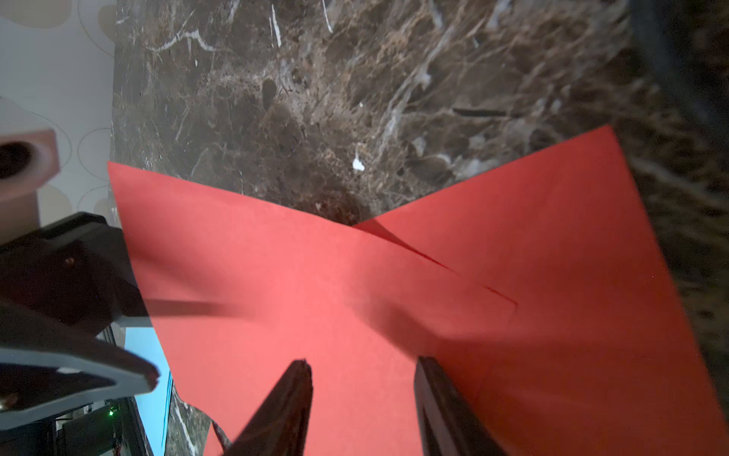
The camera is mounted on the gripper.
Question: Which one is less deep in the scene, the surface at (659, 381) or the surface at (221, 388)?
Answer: surface at (659, 381)

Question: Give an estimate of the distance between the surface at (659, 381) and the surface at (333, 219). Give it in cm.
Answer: 11

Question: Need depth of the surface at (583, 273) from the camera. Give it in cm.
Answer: 7

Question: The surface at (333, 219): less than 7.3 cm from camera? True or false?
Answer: False.

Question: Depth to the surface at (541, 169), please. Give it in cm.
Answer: 7

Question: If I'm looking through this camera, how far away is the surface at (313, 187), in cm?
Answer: 14

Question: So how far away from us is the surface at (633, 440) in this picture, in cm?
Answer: 6

